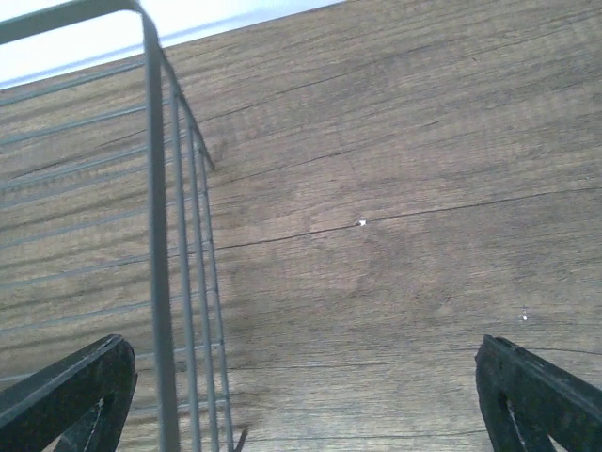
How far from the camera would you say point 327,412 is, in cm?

21.3 centimetres

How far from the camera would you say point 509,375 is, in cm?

7.9 centimetres

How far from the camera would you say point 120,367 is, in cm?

8.8 centimetres

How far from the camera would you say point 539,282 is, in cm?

20.5 centimetres

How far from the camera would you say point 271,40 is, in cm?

27.3 centimetres

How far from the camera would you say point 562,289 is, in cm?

20.2 centimetres

